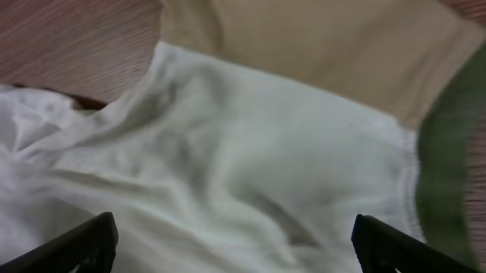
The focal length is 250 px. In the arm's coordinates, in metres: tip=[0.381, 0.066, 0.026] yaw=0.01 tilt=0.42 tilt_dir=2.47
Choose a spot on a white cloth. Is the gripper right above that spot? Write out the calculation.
White cloth: pixel (235, 162)
Spot straight below the gripper: (264, 190)
Gap right in the picture ≈ -0.016 m
Gap up in the picture ≈ 0.013 m
Picture right, in the arm's axes = (cos(yaw), sin(yaw)) = (cos(0.01), sin(0.01)) = (1.000, 0.010)
Picture up, in the arm's axes = (-sin(yaw), cos(yaw)) = (-0.010, 1.000)
Move = gap right · picture right + gap up · picture up = -0.016 · (1.000, 0.010) + 0.013 · (-0.010, 1.000) = (-0.016, 0.013) m
Target = tip + move = (0.381, 0.066) + (-0.016, 0.013) = (0.365, 0.079) m
Length of the move = √((-0.016)² + 0.013²) = 0.021 m
Lined up (within 0.02 m)? 0.021 ≥ 0.02, so no
